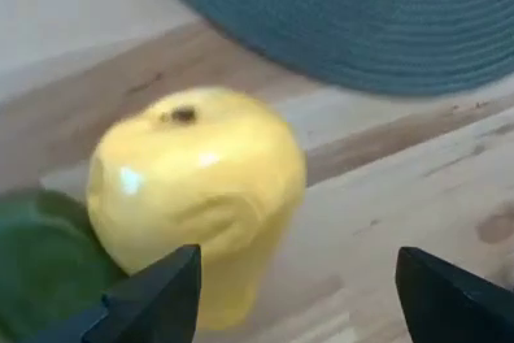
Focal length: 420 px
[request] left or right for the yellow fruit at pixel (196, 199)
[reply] For alignment with the yellow fruit at pixel (196, 199), the direction of travel is left.
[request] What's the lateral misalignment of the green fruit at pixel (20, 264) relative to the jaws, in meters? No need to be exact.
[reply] The left/right displacement of the green fruit at pixel (20, 264) relative to the tool tip is 0.09 m to the left.
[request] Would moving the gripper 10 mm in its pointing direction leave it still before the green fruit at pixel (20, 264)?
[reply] yes
